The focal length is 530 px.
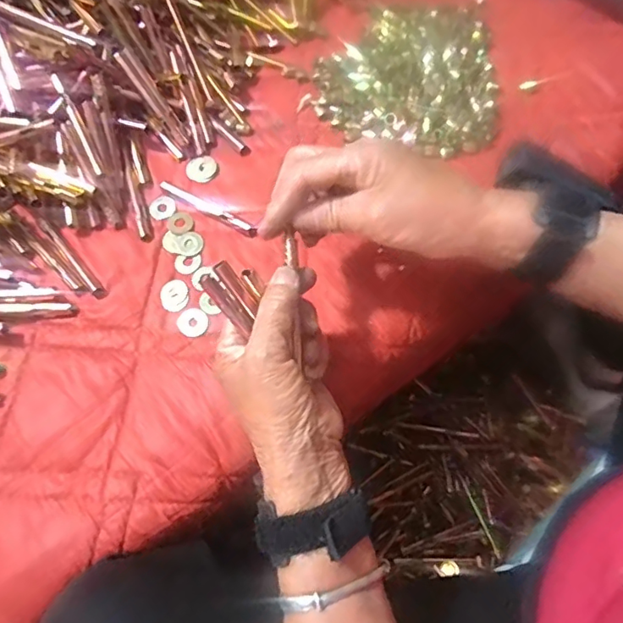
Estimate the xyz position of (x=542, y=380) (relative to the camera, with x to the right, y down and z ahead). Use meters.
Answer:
(0.333, 0.099, 0.766)

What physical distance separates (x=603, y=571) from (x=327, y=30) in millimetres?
496

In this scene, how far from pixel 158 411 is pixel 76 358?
81 mm

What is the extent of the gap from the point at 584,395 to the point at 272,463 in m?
0.608

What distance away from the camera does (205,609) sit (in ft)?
1.131

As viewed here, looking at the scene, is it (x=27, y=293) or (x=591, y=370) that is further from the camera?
(x=591, y=370)

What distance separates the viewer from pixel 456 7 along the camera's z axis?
50.4cm

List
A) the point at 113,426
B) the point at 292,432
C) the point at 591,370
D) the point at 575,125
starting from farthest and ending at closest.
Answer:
the point at 591,370
the point at 575,125
the point at 113,426
the point at 292,432

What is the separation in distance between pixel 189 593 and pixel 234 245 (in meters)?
0.255

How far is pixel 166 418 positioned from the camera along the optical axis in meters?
0.382

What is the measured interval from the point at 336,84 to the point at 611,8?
25.8cm

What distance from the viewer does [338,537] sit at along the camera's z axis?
0.949ft

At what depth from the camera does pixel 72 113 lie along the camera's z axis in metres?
0.430

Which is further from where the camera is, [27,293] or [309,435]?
[27,293]

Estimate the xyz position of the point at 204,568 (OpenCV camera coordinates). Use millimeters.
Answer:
(-74, 177, 366)

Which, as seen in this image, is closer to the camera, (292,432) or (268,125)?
(292,432)

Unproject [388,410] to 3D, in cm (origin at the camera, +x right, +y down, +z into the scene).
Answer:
(9.9, 12.9, 68.9)

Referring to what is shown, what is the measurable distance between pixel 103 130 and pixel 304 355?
0.266 meters

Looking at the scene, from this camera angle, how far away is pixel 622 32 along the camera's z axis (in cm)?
48.0

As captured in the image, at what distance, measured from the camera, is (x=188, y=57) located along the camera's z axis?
470mm

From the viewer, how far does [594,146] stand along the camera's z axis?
45.6 cm

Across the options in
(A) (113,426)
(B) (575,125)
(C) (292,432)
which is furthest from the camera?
(B) (575,125)

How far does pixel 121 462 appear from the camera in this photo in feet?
1.230
